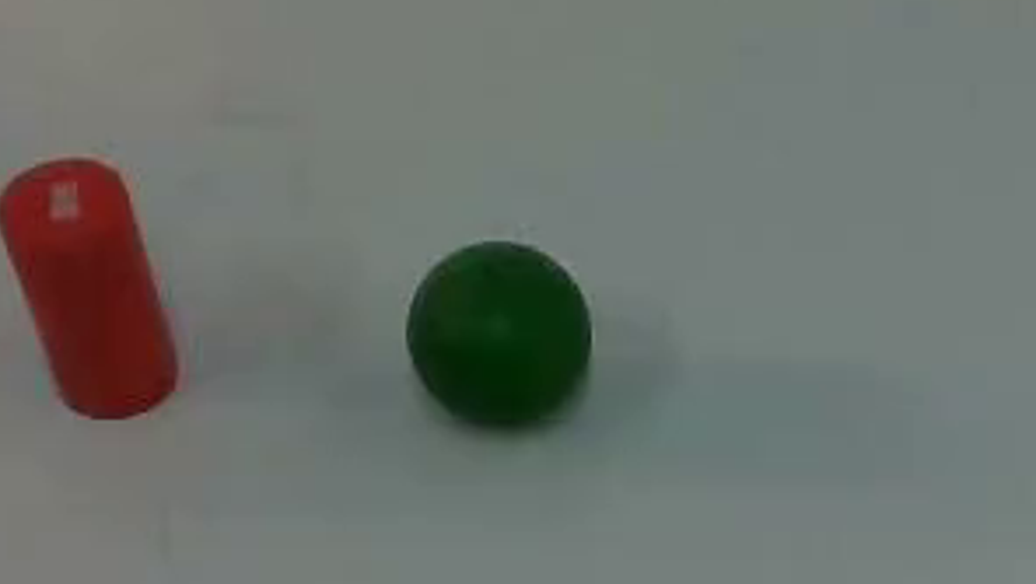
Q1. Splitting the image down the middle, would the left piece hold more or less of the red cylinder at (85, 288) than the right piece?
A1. More

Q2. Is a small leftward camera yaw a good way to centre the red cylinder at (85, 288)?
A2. Yes

